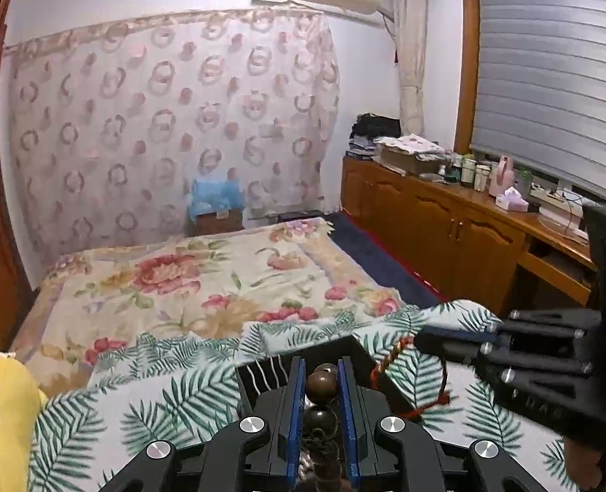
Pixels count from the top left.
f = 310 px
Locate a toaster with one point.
not in the image

